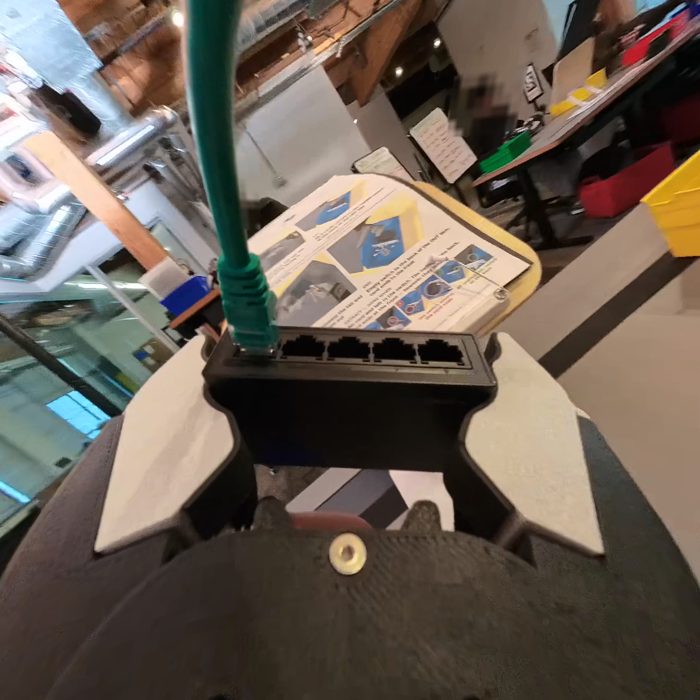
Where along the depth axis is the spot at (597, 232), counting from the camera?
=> About 81.9 inches.
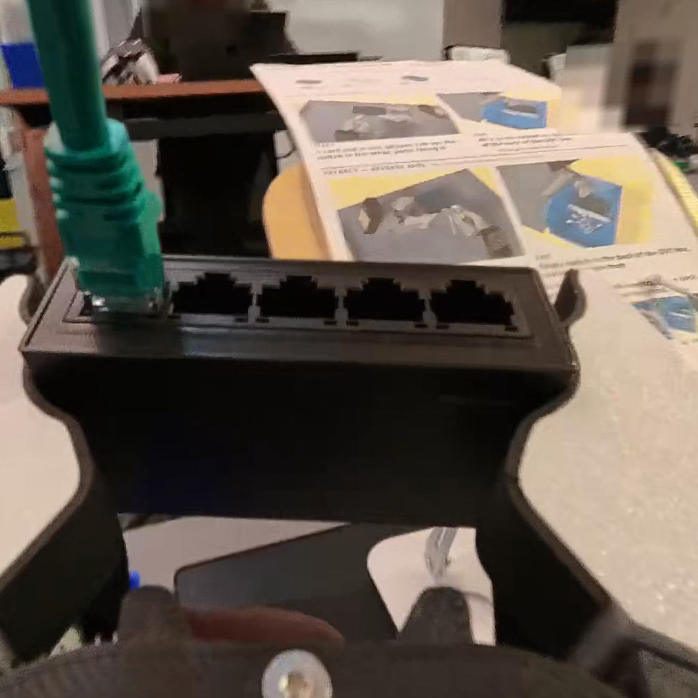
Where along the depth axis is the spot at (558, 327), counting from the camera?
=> About 3.7 inches.
